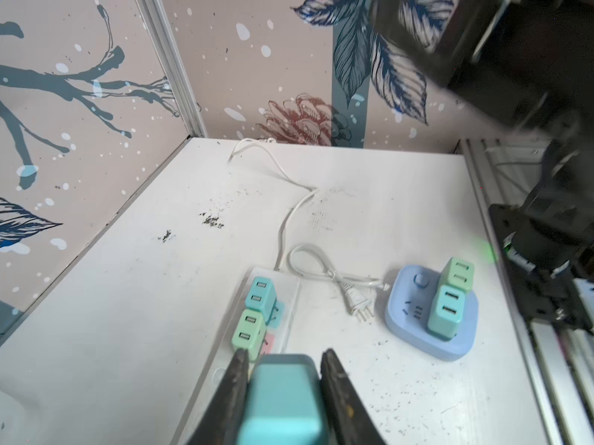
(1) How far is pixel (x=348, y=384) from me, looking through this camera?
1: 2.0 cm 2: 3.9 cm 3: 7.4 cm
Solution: 3: 7.4 cm
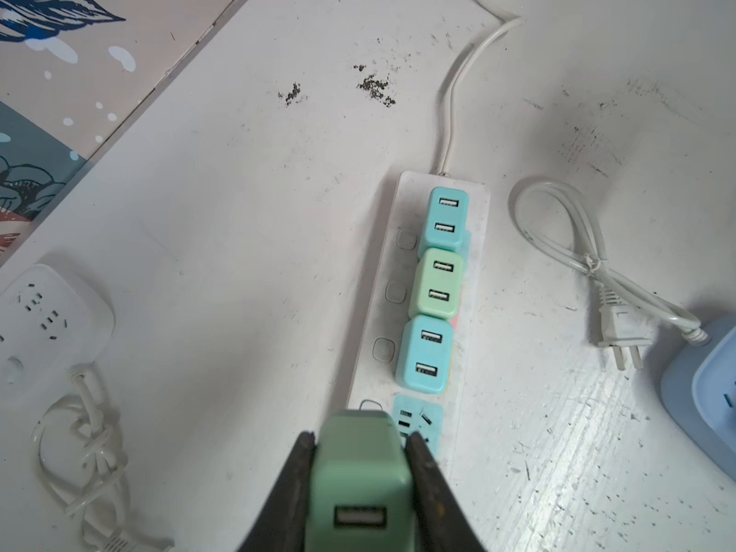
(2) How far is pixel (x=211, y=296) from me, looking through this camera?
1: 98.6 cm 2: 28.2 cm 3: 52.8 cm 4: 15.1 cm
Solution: 2: 28.2 cm
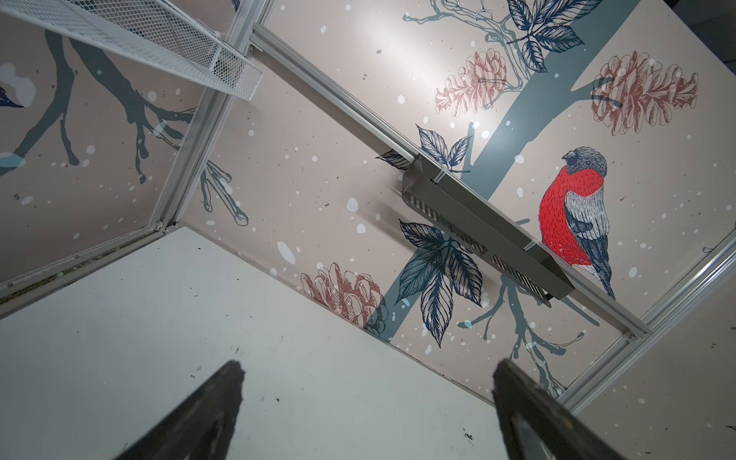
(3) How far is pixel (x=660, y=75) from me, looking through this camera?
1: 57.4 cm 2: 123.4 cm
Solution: 1: 57.4 cm
